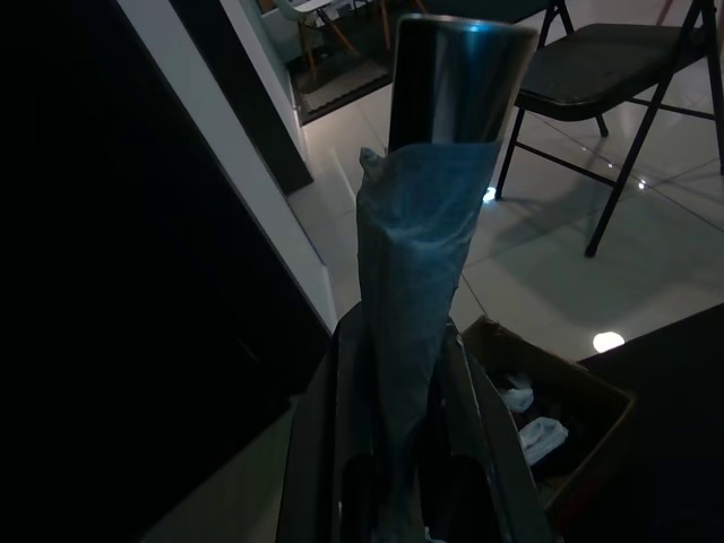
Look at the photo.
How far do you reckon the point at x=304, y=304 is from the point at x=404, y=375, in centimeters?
93.3 cm
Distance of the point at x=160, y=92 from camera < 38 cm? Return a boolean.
false
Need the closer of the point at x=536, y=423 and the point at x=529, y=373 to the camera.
the point at x=536, y=423
